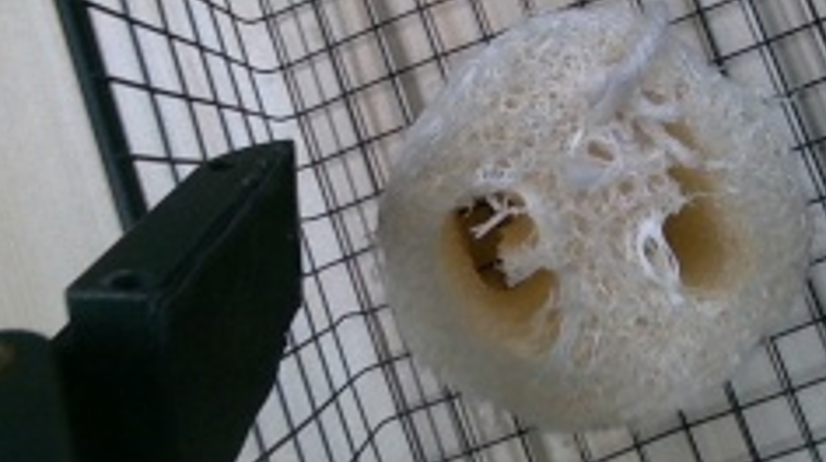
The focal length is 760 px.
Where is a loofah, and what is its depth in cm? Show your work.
Position in the image: (596, 218)
Opposite edges: (429, 102), (752, 348)
Span in pixels = √((752 - 429)² + (348 - 102)²) = 406 px
Actual span ≈ 5.8 cm
Distance from the camera = focal length · actual span / span in pixels = 760 · 5.8 / 406 = 10.9 cm
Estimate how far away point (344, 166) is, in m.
0.193
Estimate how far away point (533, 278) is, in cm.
11.2
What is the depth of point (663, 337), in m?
0.108
